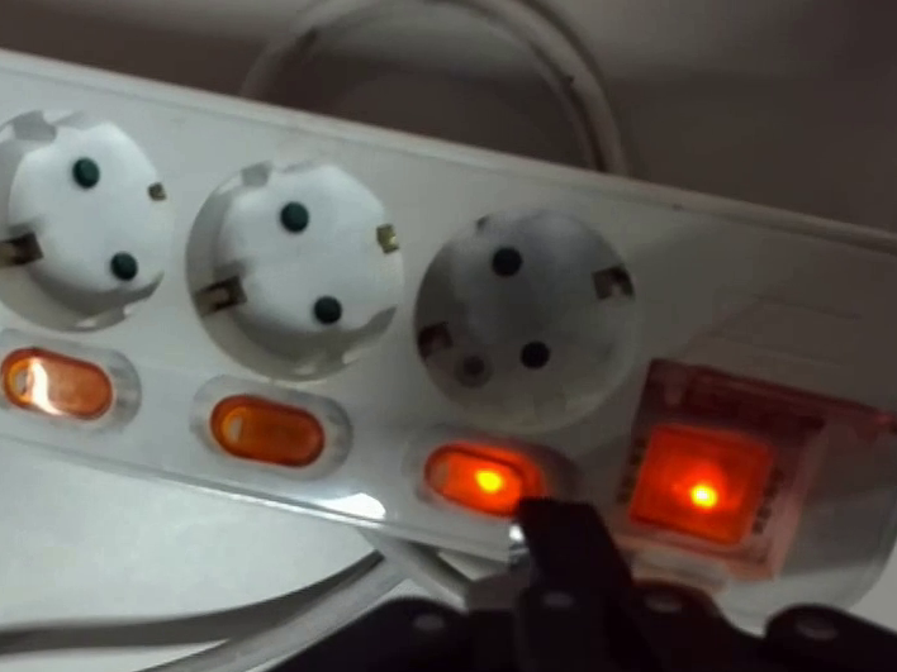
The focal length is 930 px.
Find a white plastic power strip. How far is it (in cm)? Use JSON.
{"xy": [796, 301], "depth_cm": 16.0}
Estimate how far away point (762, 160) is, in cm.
20.5
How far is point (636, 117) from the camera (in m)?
0.203
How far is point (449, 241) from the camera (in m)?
0.165
